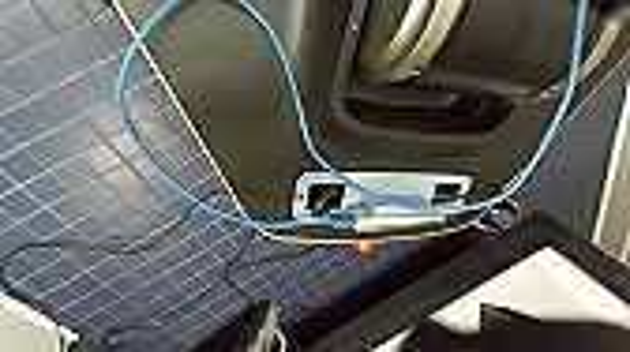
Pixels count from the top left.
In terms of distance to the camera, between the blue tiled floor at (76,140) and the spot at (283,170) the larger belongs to the blue tiled floor at (76,140).
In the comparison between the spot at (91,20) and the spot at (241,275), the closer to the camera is the spot at (91,20).
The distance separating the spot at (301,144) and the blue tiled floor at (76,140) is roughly 433 millimeters.
